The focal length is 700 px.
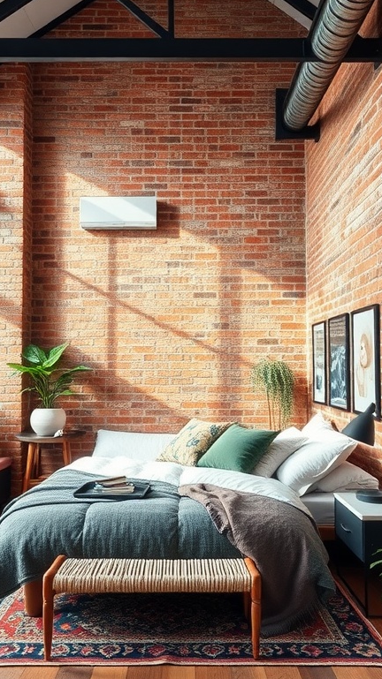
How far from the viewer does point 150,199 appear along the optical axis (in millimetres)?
6047

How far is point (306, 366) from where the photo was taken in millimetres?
6170

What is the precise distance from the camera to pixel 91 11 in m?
6.15

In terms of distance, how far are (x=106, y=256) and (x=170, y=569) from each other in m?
3.60

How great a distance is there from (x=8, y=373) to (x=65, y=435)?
75 cm

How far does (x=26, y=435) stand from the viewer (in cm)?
567

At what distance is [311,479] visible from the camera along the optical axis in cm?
429

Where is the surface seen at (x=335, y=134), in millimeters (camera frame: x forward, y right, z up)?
(5161, 1067, 1515)

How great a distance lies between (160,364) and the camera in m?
6.12

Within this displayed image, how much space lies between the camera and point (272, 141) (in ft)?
20.4

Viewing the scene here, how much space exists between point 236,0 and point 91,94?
5.03ft

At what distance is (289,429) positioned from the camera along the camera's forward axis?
5251 millimetres

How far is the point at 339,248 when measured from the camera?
499 centimetres

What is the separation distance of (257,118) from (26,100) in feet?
6.68

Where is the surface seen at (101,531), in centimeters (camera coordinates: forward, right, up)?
(332, -42, -90)

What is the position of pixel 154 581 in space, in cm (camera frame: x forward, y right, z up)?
(295, -15, -100)

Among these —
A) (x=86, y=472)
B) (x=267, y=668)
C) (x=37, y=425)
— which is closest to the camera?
(x=267, y=668)

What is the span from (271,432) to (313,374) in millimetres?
1228

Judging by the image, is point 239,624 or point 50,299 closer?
point 239,624

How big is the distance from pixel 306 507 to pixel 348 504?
0.53m

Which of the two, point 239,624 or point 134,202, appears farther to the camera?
point 134,202

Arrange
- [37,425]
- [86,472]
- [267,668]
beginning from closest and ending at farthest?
[267,668] < [86,472] < [37,425]

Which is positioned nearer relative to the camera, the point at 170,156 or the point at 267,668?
the point at 267,668
